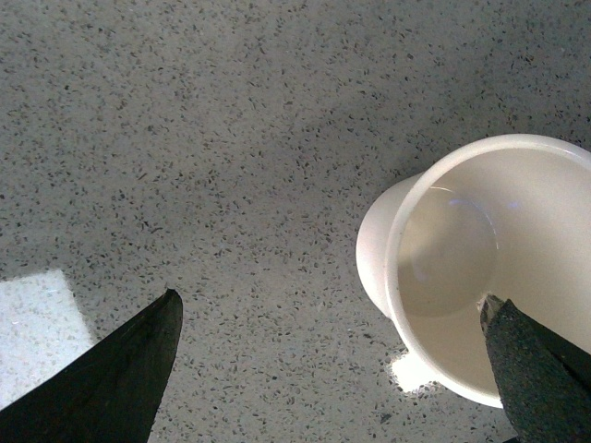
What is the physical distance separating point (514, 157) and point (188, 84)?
0.17 metres

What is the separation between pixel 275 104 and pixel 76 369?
172mm

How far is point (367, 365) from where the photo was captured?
208mm

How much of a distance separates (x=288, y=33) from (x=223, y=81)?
4.7 centimetres

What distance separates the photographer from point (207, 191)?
20.6 cm

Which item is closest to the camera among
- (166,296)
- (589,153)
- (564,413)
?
(564,413)

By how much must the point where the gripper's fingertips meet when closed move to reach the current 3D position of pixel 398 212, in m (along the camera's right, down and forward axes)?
(0.026, -0.026, 0.022)

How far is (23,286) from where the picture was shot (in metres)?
0.20

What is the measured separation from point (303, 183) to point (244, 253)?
51 millimetres

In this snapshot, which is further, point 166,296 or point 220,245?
point 220,245

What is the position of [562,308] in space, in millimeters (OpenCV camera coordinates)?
(121, 37, 164)

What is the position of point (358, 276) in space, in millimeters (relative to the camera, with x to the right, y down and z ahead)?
(36, 28, 209)

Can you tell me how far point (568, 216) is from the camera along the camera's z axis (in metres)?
0.15

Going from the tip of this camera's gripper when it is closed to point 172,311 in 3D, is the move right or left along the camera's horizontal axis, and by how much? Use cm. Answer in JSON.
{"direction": "left", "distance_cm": 4.0}

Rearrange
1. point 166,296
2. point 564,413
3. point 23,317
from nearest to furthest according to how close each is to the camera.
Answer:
point 564,413
point 166,296
point 23,317

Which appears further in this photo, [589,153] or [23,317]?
[23,317]

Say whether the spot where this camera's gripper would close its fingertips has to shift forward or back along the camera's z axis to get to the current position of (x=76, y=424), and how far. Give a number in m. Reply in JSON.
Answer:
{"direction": "back", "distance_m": 0.042}

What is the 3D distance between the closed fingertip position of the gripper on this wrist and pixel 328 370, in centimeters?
12.2

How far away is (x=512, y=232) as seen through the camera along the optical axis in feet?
0.63

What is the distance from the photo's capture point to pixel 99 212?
20.3 centimetres

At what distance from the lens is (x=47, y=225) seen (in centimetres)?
20.2

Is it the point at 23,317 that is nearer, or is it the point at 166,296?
the point at 166,296

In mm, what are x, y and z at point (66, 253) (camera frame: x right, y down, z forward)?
(-127, 15, 202)

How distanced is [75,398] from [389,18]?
23.1cm

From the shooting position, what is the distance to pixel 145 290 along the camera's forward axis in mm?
204

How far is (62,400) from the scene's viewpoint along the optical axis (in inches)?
2.44

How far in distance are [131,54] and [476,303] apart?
0.792 ft
